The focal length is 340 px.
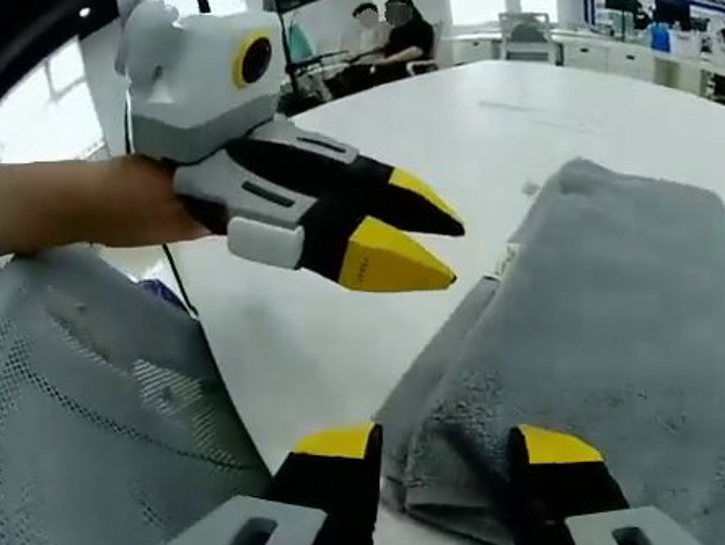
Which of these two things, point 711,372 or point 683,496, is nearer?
point 683,496

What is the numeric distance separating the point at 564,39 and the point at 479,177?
2681mm

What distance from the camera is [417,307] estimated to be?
22.1cm

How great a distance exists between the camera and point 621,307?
15.8cm

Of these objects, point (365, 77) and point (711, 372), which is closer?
point (711, 372)

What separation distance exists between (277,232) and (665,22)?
6001mm

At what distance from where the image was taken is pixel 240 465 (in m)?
0.168

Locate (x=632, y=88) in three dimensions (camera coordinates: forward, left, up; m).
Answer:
(0.577, -0.656, 0.479)

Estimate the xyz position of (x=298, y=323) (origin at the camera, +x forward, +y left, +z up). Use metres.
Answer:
(0.239, 0.046, -0.036)

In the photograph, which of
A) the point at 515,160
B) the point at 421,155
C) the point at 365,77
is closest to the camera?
the point at 515,160

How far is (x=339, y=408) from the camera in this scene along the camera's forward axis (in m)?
0.179

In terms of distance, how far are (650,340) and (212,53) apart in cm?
25.0

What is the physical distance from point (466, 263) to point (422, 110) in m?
0.481

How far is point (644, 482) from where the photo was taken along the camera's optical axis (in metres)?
0.089

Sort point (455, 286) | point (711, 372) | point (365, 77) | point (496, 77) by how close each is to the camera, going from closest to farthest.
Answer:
point (711, 372) → point (455, 286) → point (496, 77) → point (365, 77)

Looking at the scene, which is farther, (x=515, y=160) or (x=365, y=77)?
(x=365, y=77)

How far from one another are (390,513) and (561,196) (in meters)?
0.270

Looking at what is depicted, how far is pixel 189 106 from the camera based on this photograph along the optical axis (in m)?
0.108

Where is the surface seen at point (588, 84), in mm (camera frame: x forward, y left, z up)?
(633, -544, 487)

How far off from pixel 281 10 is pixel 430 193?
2078mm

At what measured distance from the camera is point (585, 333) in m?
0.152

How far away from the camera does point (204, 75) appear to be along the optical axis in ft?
0.348

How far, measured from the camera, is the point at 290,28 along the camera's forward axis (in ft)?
5.119
